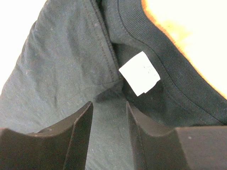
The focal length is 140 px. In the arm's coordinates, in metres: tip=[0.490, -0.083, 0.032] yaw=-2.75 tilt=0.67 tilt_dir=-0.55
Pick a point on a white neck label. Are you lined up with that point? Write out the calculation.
White neck label: at (139, 74)
Where the gripper would land if it went straight down: (112, 100)
Gap right in the picture ≈ 0.030 m
Gap up in the picture ≈ 0.035 m
Picture right, in the arm's axes = (cos(yaw), sin(yaw)) = (cos(-2.75), sin(-2.75)) = (-0.924, -0.382)
Picture up, in the arm's axes = (-sin(yaw), cos(yaw)) = (0.382, -0.924)
Move = gap right × picture right + gap up × picture up = 0.030 × (-0.924, -0.382) + 0.035 × (0.382, -0.924) = (-0.014, -0.044) m
Target = tip + move = (0.490, -0.083) + (-0.014, -0.044) = (0.476, -0.127) m
Length of the move = √((-0.014)² + (-0.044)²) = 0.046 m
Lined up (within 0.02 m)? 0.046 ≥ 0.02, so no
